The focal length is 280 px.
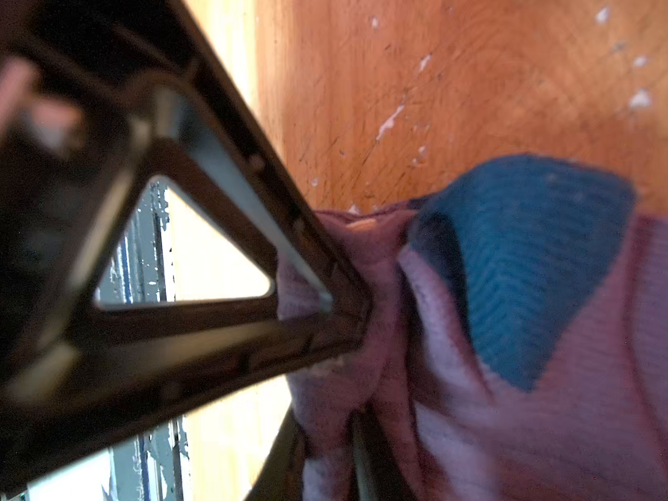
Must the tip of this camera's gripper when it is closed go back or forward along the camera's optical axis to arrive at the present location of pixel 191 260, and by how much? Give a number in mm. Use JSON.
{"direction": "forward", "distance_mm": 64}

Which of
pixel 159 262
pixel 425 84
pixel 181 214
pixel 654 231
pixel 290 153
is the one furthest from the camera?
pixel 159 262

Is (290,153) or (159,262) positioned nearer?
(290,153)

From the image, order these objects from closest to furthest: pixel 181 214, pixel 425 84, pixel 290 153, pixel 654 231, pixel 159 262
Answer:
1. pixel 654 231
2. pixel 425 84
3. pixel 290 153
4. pixel 181 214
5. pixel 159 262

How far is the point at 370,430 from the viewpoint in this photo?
0.242ft

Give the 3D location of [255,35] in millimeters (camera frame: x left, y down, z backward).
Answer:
(34, -88, -120)

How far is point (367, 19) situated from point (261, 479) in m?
0.13

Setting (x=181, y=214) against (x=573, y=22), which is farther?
(x=181, y=214)

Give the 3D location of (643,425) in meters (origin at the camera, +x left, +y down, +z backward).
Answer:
(-0.069, 0.036, -0.065)

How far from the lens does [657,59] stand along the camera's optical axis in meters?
0.06

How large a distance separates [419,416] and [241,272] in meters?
0.10

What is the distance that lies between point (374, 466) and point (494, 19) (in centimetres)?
11.0

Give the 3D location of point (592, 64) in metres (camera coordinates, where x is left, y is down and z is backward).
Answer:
(-0.062, -0.042, -0.067)

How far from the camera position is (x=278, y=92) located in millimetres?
116

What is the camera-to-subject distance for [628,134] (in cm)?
6.5

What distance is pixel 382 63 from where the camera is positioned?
0.304ft

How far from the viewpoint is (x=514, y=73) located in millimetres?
75

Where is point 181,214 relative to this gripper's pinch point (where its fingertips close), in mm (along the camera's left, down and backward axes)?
(86, -67, -65)

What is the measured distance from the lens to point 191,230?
0.16 m

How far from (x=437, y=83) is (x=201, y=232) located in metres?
0.13

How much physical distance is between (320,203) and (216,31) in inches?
3.91

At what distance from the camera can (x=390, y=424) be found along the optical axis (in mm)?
85

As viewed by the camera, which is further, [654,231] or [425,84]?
[425,84]

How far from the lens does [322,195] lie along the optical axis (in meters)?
0.11

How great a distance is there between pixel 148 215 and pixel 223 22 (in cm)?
12.1

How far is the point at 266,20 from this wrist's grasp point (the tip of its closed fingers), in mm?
143

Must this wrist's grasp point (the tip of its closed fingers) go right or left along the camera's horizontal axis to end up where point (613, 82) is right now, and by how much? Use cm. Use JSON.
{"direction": "right", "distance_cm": 6.8}
